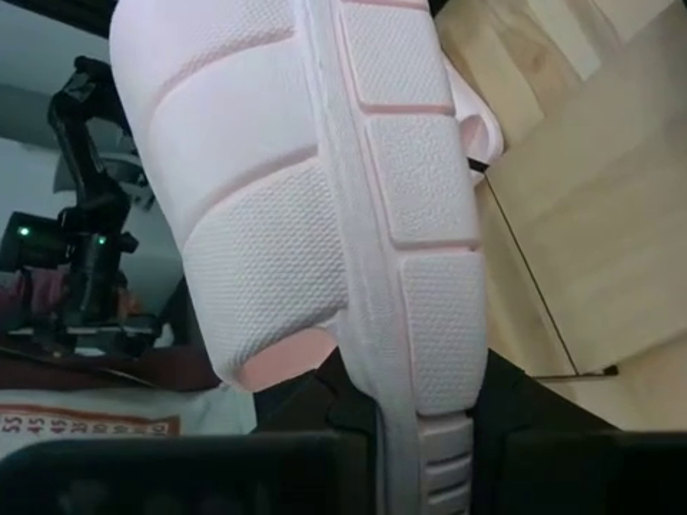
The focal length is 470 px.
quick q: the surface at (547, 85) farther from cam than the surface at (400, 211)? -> Yes.
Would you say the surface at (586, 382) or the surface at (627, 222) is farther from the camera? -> The more distant is the surface at (586, 382).
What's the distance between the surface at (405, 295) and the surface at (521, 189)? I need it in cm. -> Close to 37.5 centimetres.
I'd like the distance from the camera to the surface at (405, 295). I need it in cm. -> About 7.4 centimetres from the camera.
